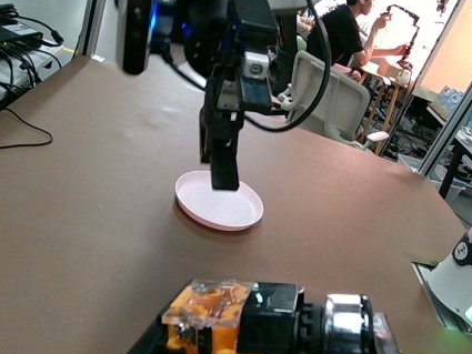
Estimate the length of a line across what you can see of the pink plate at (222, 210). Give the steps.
Physical size ≈ 18.5 cm
Opposite edges: (175, 188), (261, 216)
Apparent size = √((261 - 175)² + (216 - 188)²) = 90 px
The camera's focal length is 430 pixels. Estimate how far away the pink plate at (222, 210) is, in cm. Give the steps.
Distance = focal length · physical size / apparent size = 430 · 18.5 / 90 = 88.4 cm
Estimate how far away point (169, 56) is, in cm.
41.7
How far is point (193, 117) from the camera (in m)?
1.250
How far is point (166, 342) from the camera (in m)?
0.146
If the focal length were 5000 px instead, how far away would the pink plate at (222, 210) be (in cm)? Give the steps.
Distance = focal length · physical size / apparent size = 5000 · 18.5 / 90 = 1027.8 cm
